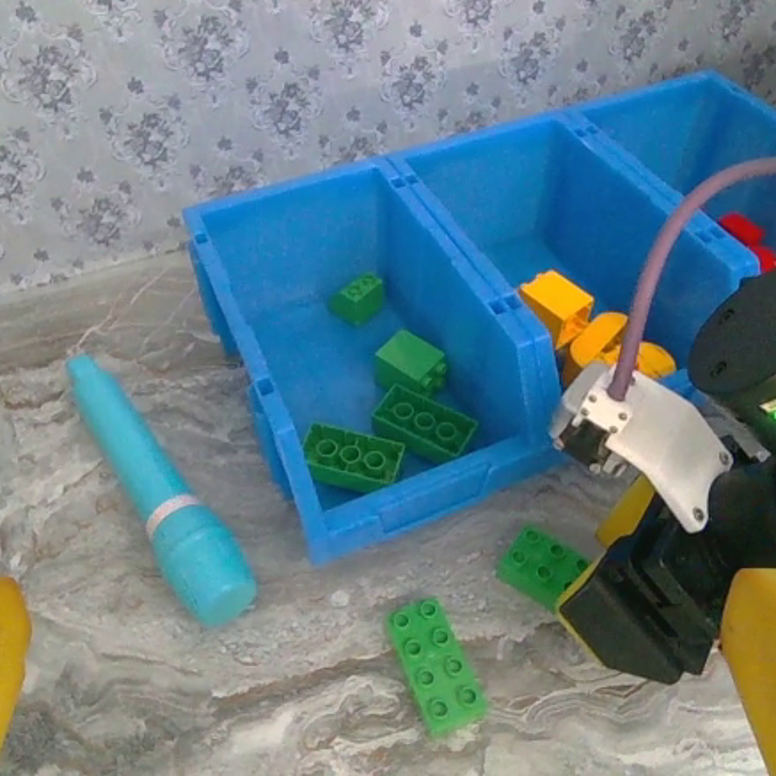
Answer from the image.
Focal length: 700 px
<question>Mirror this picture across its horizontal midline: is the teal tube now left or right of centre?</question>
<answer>left</answer>
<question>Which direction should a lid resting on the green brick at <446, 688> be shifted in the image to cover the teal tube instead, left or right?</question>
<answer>left</answer>
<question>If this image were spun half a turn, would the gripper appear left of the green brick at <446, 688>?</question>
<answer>no</answer>
